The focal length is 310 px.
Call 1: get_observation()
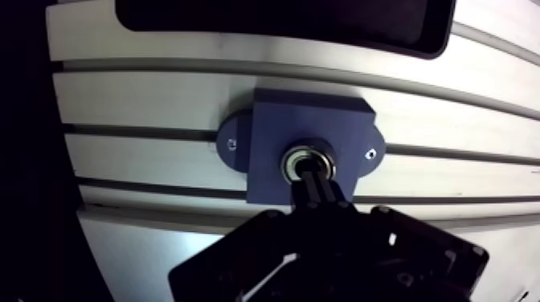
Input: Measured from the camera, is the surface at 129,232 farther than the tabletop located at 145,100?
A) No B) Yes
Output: B
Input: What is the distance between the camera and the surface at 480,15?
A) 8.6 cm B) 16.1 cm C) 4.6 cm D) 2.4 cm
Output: B
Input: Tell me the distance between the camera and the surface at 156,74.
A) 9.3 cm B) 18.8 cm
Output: B
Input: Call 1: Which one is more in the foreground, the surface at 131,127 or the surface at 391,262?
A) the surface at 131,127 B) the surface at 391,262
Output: B
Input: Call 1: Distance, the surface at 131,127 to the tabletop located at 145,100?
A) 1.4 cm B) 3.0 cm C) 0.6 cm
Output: B
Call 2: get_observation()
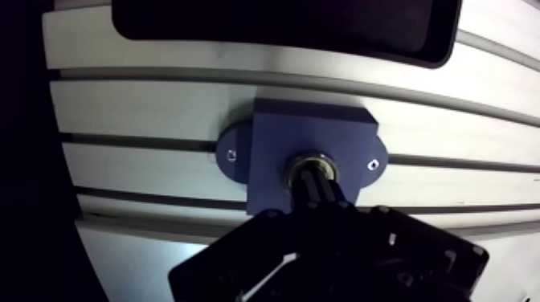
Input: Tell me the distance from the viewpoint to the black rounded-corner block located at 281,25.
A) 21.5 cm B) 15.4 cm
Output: B
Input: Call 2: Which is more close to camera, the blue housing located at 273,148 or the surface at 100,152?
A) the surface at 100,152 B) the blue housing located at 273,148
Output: B
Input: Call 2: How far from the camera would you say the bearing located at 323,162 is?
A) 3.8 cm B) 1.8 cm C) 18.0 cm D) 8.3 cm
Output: C
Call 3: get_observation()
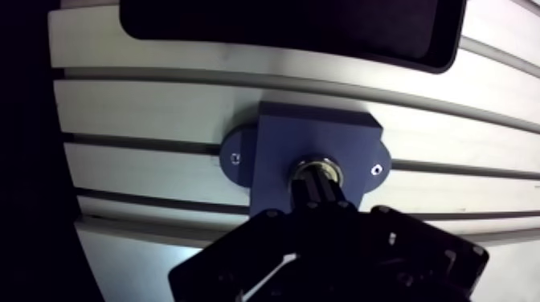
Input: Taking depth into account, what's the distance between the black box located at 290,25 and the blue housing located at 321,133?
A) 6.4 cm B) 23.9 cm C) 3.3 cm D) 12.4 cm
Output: A
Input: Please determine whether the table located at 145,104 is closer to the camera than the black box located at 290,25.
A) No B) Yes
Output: A
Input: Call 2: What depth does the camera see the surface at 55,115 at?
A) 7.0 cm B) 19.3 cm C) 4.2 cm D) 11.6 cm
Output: B
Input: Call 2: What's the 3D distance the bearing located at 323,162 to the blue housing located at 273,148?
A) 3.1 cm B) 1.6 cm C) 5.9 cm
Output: A
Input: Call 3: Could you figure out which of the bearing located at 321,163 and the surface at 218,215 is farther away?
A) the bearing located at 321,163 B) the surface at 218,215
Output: B
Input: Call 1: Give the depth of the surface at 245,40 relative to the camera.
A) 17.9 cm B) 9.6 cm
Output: A
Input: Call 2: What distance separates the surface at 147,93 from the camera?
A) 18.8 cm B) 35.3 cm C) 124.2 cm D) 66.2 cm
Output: A
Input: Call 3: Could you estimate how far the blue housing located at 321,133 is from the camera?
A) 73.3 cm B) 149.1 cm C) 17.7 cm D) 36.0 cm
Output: C
